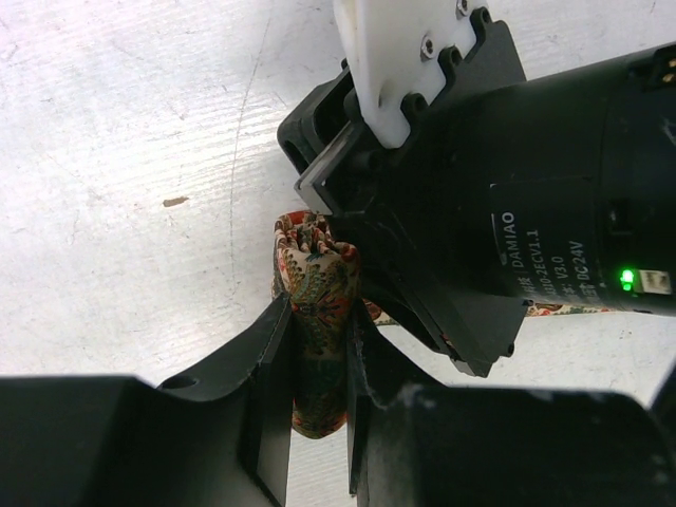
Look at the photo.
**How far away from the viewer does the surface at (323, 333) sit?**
Looks like 4.2 in.

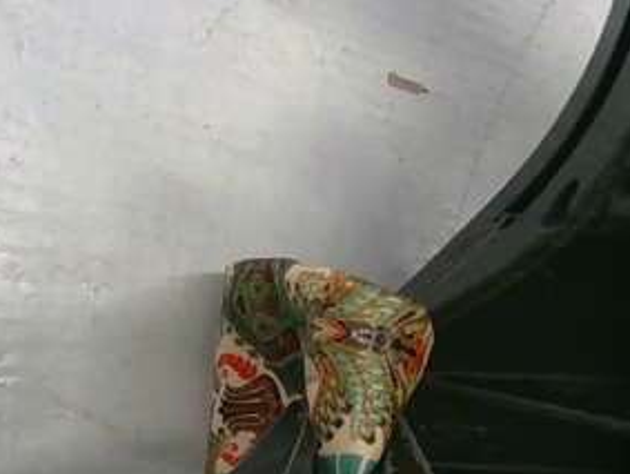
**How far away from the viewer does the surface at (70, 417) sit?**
Looks like 6.6 in.

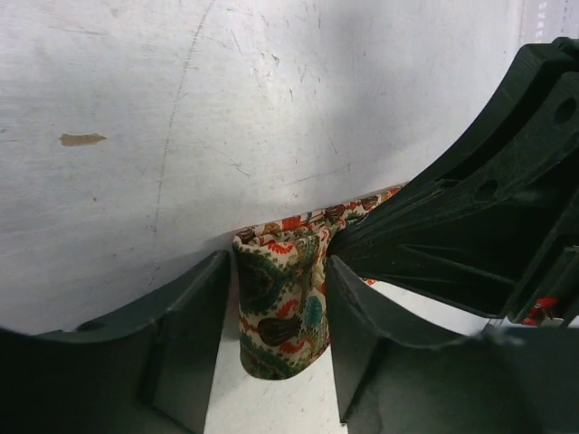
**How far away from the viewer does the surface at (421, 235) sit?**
Looks like 5.9 in.

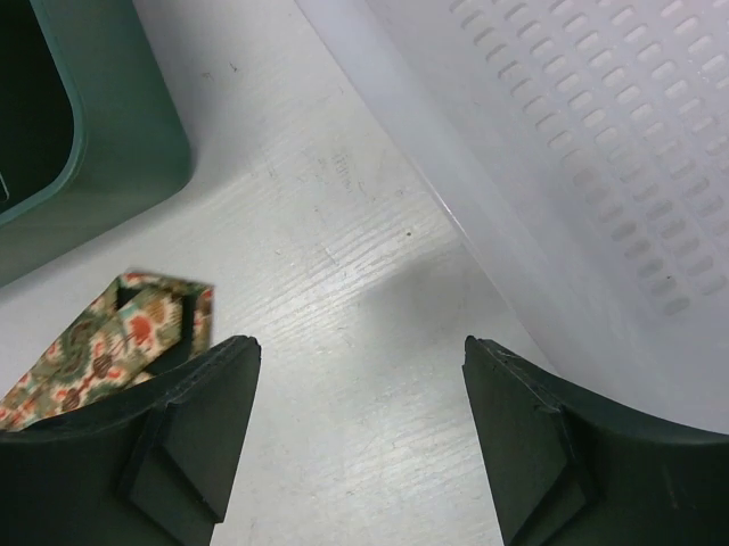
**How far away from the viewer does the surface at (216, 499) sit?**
Looks like 4.3 in.

